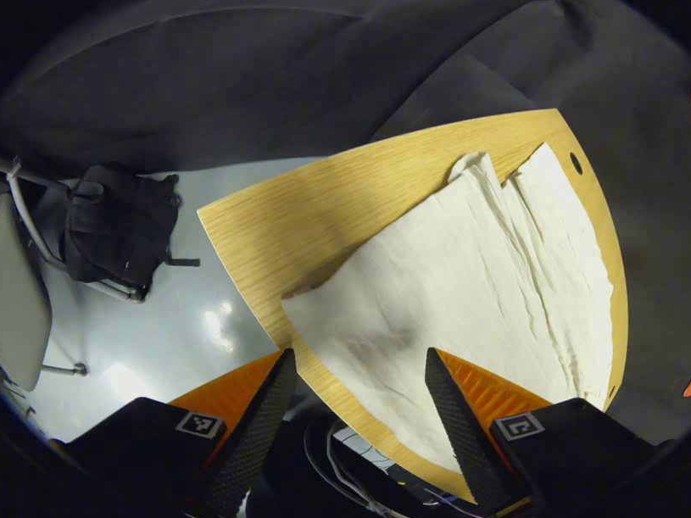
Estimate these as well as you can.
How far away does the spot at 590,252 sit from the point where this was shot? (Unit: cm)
34.0

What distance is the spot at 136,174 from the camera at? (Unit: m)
0.702

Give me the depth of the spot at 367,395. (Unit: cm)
16.8

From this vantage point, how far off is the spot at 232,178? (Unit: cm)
87.9

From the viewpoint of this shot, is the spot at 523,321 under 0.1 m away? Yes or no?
no

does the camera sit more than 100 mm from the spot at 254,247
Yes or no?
yes

